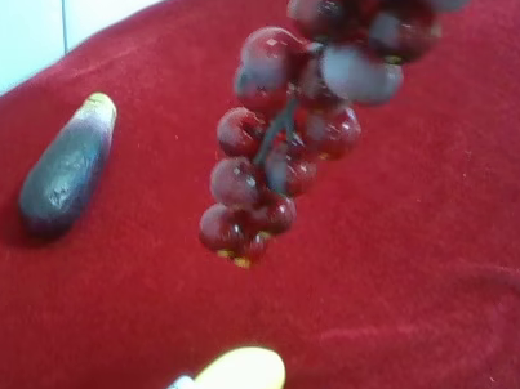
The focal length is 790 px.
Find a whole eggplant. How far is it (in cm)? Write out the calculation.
Position in the image: (65, 173)
Edges: (47, 148), (95, 183)
Size in the image = sqrt((95 - 47)**2 + (183 - 148)**2) = 59 px
Actual size ~ 4.1 cm
Distance from the camera = focal length * actual size / size in the image = 790 * 4.1 / 59 = 54.9 cm
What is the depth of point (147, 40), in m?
0.710
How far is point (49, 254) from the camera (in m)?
0.526
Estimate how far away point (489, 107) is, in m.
0.664
